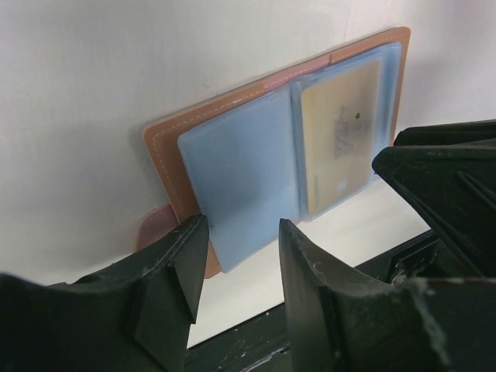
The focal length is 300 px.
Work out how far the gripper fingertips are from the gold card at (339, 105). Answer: Approximately 8.7cm.
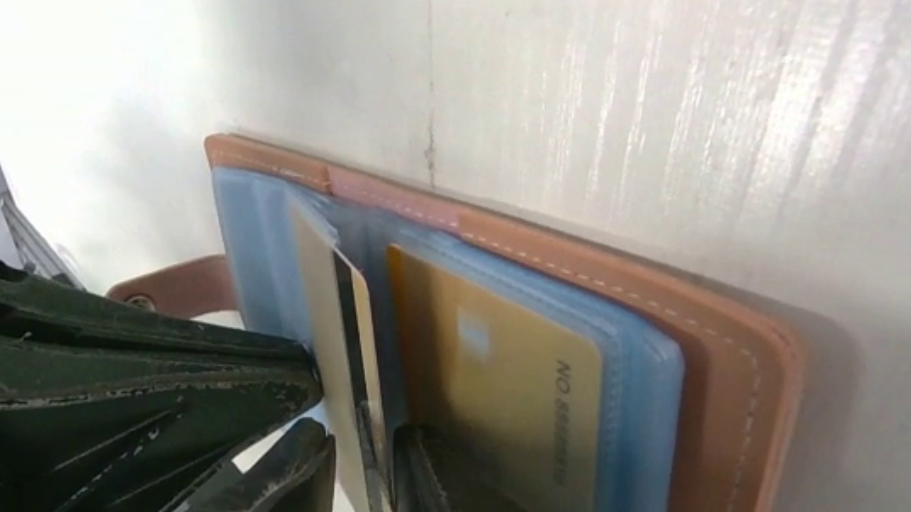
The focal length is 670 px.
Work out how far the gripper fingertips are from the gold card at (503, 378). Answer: Approximately 4.3cm.
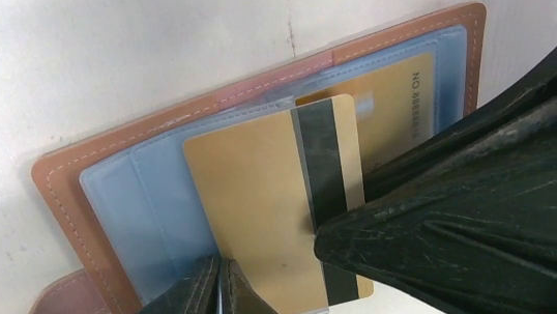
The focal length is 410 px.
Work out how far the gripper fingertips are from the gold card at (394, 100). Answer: Approximately 8.5cm.
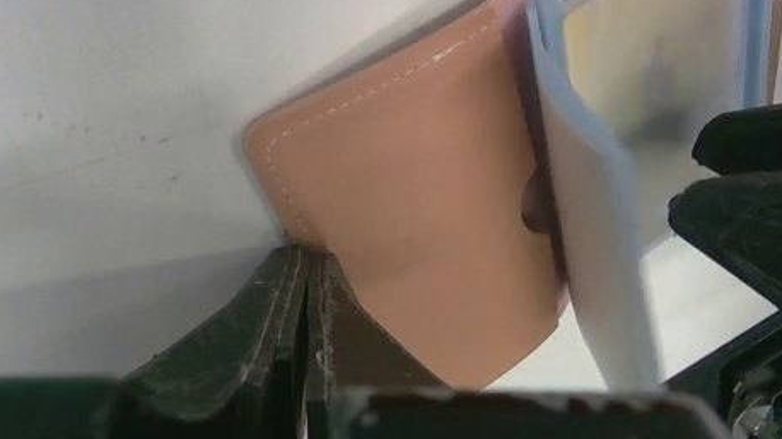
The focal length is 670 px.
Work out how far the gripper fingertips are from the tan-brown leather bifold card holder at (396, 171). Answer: Approximately 2.9cm.
